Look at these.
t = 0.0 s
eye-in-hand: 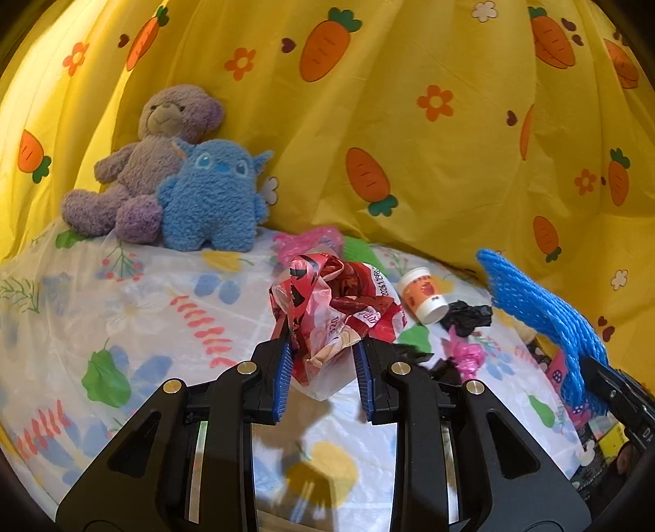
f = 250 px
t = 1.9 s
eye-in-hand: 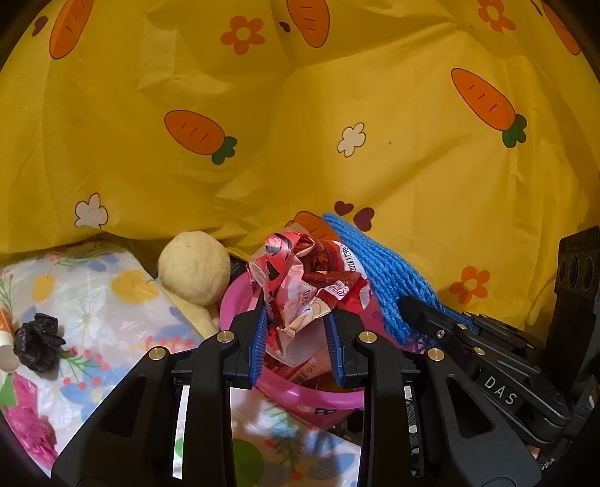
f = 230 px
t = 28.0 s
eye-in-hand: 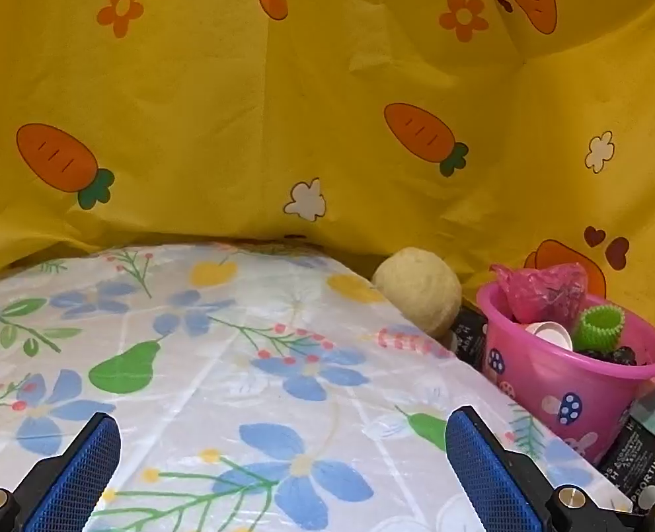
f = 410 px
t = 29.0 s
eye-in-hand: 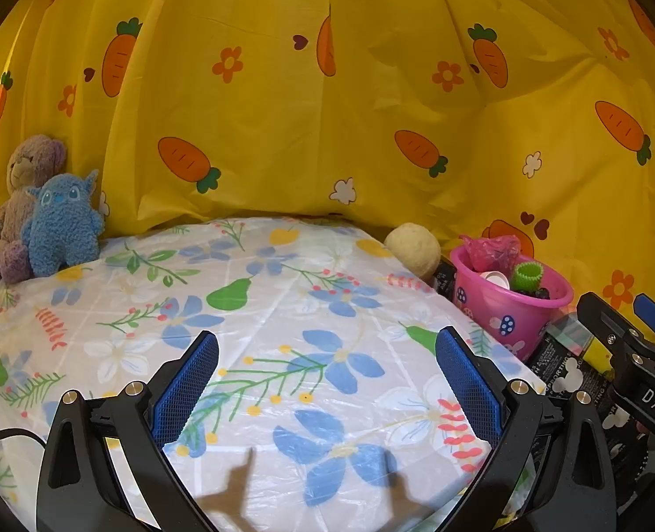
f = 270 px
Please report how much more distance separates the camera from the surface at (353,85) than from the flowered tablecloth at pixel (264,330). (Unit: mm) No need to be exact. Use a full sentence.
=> Compared with the flowered tablecloth at pixel (264,330), the surface at (353,85) is farther from the lens by 180 mm.
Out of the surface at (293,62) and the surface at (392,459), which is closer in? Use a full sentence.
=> Measured from the camera, the closer of the surface at (293,62) and the surface at (392,459) is the surface at (392,459).
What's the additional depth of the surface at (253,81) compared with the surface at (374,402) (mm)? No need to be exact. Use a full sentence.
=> The depth of the surface at (253,81) exceeds that of the surface at (374,402) by 174 mm.
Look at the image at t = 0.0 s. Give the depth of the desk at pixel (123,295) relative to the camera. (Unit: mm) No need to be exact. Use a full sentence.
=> Relative to the camera, the desk at pixel (123,295) sits at a depth of 238 mm.
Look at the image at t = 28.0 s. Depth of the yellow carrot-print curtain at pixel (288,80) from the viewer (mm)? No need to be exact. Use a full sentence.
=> Measured from the camera, the yellow carrot-print curtain at pixel (288,80) is 462 mm away.
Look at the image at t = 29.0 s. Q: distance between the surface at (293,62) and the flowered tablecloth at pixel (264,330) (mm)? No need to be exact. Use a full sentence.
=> The actual distance between the surface at (293,62) and the flowered tablecloth at pixel (264,330) is close to 451 mm.
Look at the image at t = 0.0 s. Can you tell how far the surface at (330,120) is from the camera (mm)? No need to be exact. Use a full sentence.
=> From the lens, the surface at (330,120) is about 362 mm away.
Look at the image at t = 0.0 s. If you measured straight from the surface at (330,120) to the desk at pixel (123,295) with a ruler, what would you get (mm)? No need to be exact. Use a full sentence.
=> The straight-line distance between the surface at (330,120) and the desk at pixel (123,295) is 401 mm.
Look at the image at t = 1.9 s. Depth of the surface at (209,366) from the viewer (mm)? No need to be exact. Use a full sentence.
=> The photo places the surface at (209,366) at a depth of 61 mm.
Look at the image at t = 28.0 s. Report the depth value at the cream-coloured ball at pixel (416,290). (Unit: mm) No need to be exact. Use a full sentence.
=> Relative to the camera, the cream-coloured ball at pixel (416,290) sits at a depth of 564 mm.
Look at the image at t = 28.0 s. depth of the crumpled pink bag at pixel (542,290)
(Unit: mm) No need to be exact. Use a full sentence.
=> The crumpled pink bag at pixel (542,290) is at a depth of 372 mm.
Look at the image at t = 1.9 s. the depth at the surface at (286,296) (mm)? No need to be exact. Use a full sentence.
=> The surface at (286,296) is at a depth of 95 mm.
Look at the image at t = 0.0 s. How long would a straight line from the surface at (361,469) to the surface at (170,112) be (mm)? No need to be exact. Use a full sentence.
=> From the surface at (361,469) to the surface at (170,112) it is 621 mm.
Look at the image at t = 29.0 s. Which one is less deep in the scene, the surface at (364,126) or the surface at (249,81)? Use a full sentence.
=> Looking at the surface at (364,126) and the surface at (249,81), what sits nearer the lens is the surface at (249,81).
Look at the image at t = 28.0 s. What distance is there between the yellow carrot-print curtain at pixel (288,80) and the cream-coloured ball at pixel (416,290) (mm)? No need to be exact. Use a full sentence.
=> In the real scene, the yellow carrot-print curtain at pixel (288,80) and the cream-coloured ball at pixel (416,290) are separated by 330 mm, point to point.
